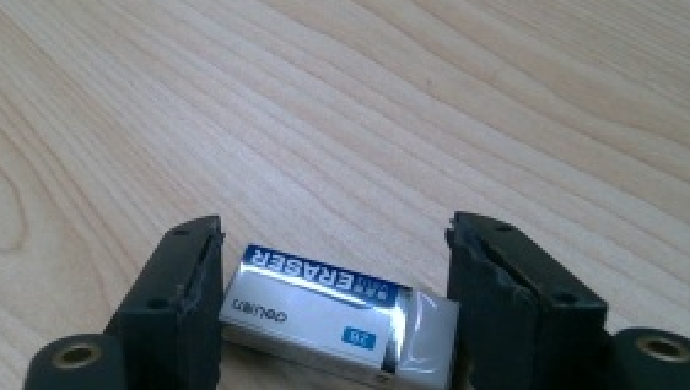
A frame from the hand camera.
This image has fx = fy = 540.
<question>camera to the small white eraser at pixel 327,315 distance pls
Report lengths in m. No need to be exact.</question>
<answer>0.08 metres</answer>
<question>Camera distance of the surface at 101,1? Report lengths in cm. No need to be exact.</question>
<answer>16 centimetres</answer>
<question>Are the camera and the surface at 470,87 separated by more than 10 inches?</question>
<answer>no</answer>
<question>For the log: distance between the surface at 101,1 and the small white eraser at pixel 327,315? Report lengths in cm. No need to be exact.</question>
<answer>13 centimetres</answer>
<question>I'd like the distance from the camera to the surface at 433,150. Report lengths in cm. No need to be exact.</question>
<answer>13 centimetres</answer>
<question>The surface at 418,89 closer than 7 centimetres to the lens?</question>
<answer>no</answer>
